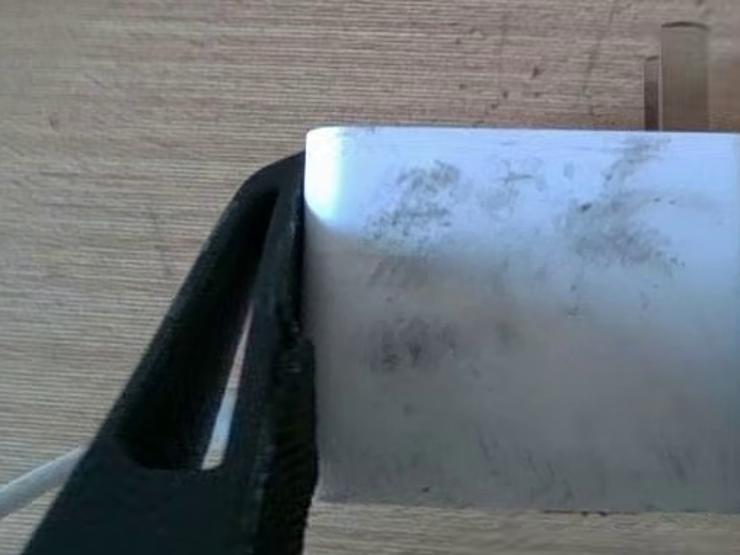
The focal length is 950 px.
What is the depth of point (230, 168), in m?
0.151
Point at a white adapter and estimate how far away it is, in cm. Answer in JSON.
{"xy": [539, 262], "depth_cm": 10.9}
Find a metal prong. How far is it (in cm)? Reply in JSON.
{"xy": [681, 91], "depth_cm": 14.7}
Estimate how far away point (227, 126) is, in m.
0.153
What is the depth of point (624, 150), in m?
0.109
